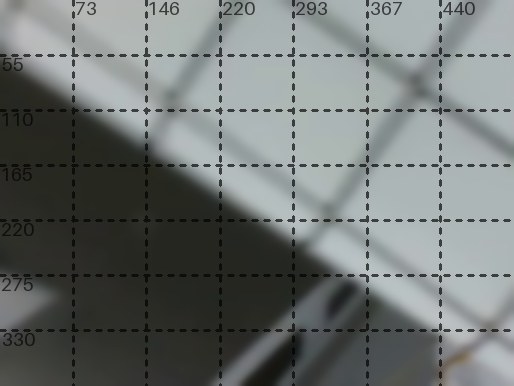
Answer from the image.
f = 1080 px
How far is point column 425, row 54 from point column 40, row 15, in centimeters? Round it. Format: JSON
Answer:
{"estimate_cm": 9}
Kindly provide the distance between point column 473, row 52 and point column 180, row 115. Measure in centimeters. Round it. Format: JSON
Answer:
{"estimate_cm": 7}
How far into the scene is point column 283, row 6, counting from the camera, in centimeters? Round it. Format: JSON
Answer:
{"estimate_cm": 25}
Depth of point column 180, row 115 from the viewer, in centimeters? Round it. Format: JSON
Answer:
{"estimate_cm": 26}
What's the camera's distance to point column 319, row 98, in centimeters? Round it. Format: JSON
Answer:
{"estimate_cm": 25}
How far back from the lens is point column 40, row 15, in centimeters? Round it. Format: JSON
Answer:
{"estimate_cm": 26}
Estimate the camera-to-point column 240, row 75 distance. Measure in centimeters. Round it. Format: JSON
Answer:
{"estimate_cm": 25}
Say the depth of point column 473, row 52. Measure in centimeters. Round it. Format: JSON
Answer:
{"estimate_cm": 25}
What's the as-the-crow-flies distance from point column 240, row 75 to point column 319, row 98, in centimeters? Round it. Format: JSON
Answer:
{"estimate_cm": 2}
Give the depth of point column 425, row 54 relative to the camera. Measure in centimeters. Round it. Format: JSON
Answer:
{"estimate_cm": 25}
